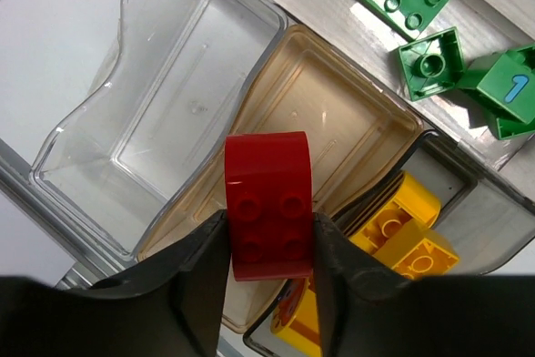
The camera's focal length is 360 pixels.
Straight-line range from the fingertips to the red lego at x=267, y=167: 2.6 centimetres.
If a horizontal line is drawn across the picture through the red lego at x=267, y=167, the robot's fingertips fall below it.
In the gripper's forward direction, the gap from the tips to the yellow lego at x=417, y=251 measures 1.5 centimetres.
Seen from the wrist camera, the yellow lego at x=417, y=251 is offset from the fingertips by 8.0 centimetres to the right.
